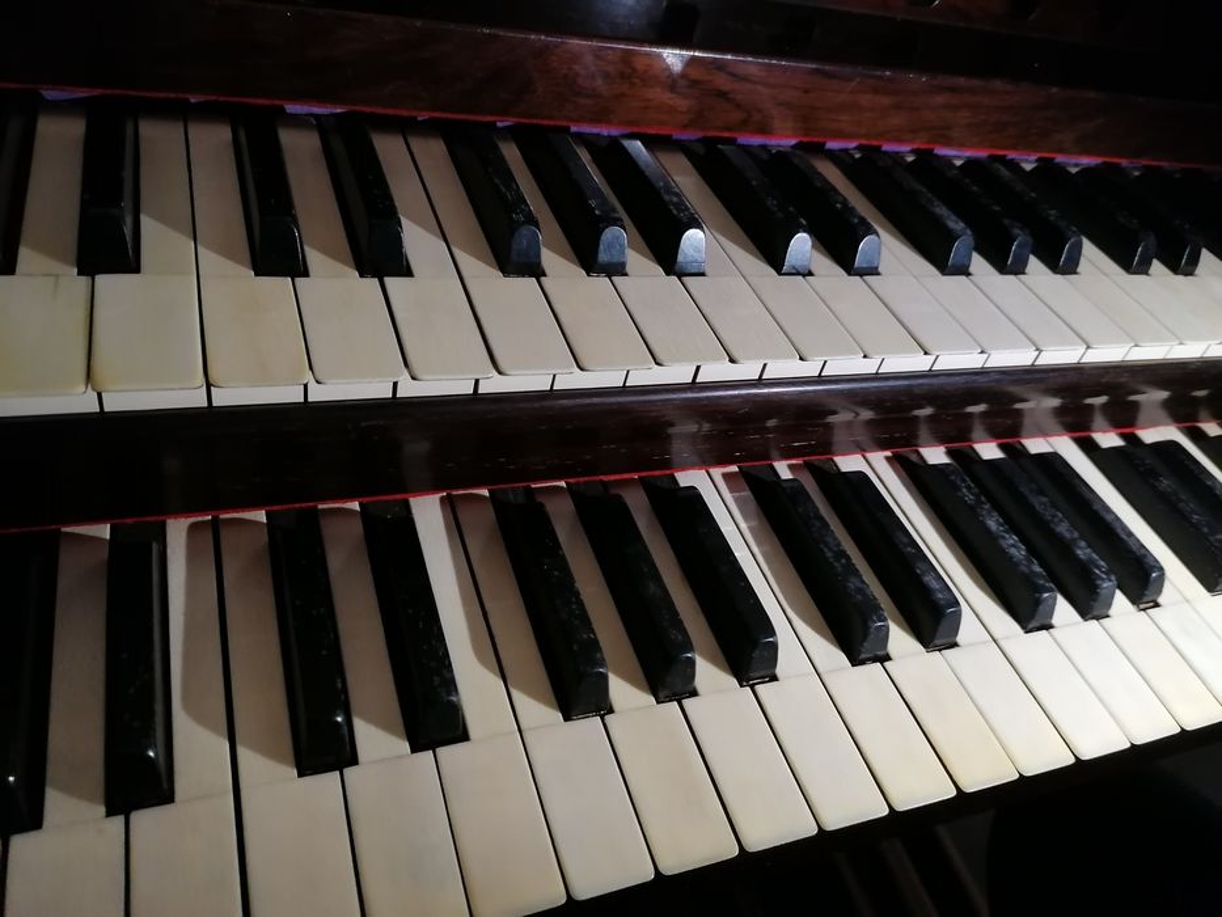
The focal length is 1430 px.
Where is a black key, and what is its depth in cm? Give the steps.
Pixel: (139, 670)
Edges: (136, 523), (139, 806)
Apparent span = sqrt((139 - 136)^2 + (806 - 523)^2) = 283 px
True span ≈ 6.9 cm
Depth = focal length * true span / apparent span = 1430 * 6.9 / 283 = 34.9 cm
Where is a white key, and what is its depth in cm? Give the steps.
Pixel: (548, 738)
Edges: (461, 494), (618, 887)
Apparent span = sqrt((618 - 461)^2 + (887 - 494)^2) = 423 px
True span ≈ 11.1 cm
Depth = focal length * true span / apparent span = 1430 * 11.1 / 423 = 37.5 cm
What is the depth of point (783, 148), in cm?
49.5
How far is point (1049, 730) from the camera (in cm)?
42.6
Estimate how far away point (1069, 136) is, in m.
0.52
